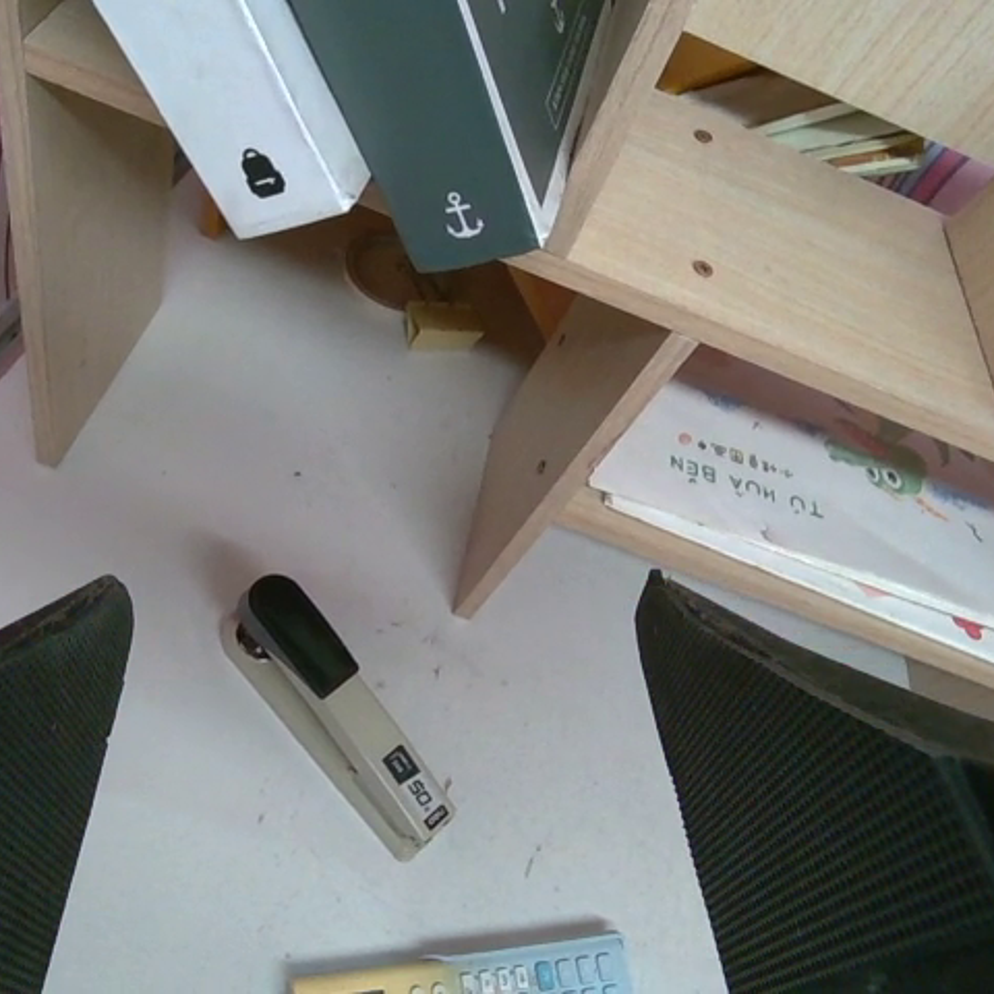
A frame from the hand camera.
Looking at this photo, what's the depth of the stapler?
37.8 cm from the camera.
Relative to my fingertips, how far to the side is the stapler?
2.2 cm to the left.
